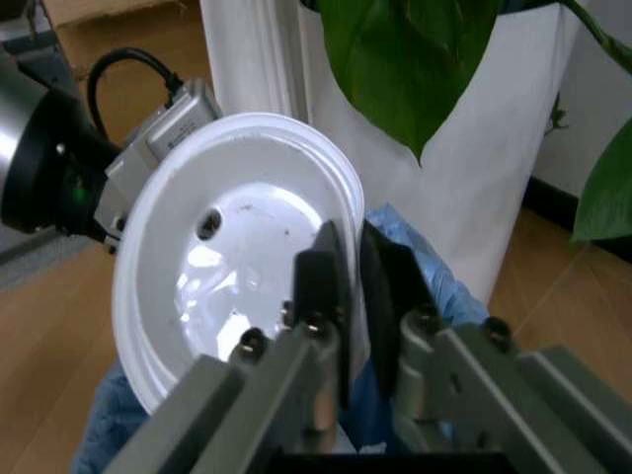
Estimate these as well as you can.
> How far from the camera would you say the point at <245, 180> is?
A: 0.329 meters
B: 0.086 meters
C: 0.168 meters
C
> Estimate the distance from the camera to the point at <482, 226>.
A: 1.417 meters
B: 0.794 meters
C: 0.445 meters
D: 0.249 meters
C
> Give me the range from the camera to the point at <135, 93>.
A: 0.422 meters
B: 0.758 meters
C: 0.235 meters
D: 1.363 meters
B
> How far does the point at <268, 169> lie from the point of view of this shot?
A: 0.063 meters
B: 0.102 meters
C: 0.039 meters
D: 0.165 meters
D
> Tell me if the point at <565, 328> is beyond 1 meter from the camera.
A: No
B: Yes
A
